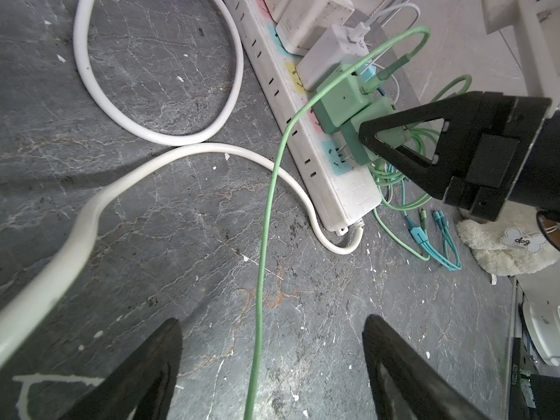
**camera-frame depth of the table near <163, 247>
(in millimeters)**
142

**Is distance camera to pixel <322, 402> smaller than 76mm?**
No

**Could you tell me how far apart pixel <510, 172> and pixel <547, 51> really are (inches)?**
2.7

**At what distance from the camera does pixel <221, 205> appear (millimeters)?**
174

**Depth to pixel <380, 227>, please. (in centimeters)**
30.1

